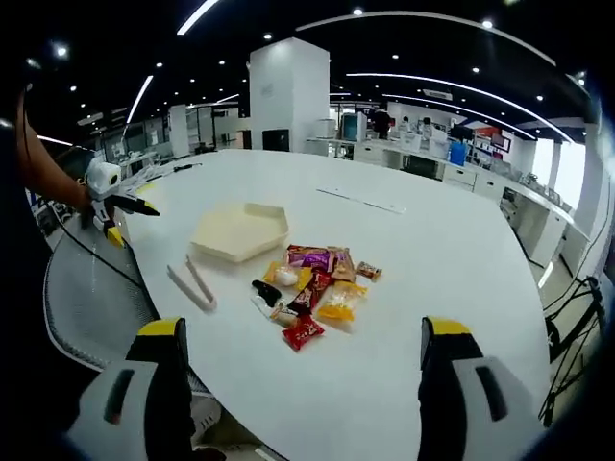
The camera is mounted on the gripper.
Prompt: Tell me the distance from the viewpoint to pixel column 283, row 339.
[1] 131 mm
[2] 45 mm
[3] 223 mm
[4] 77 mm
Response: 3

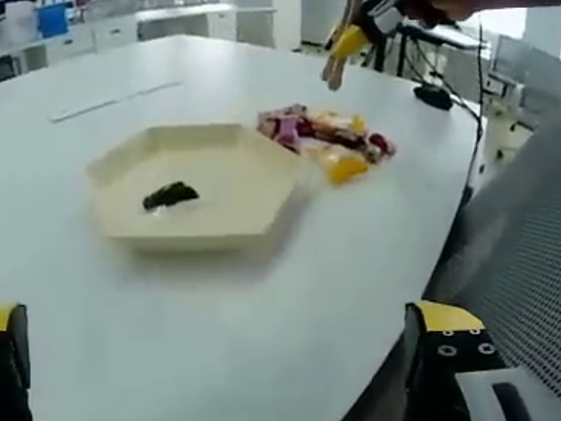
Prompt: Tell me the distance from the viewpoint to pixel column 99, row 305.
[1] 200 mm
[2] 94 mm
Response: 1

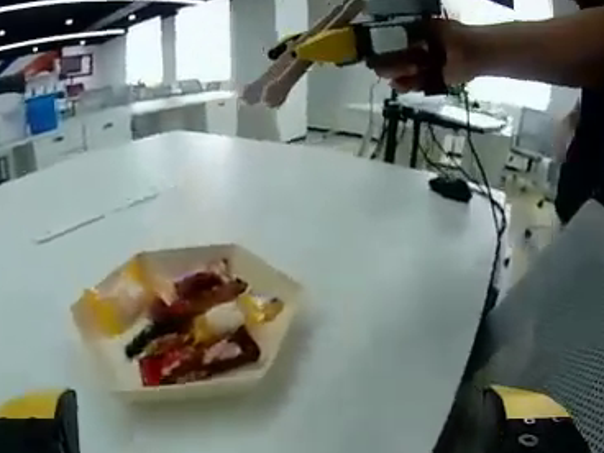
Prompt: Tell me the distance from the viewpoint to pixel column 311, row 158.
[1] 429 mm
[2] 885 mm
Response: 2

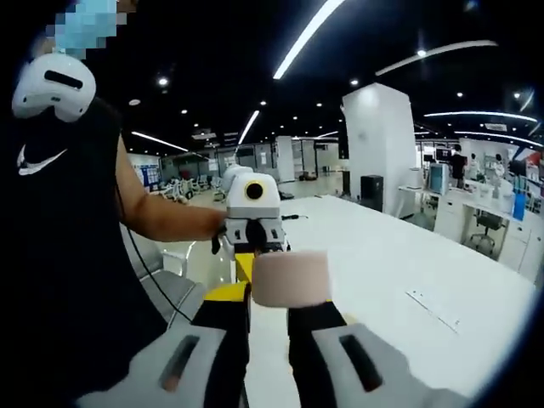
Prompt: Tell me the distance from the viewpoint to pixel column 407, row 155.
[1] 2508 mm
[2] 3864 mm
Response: 1

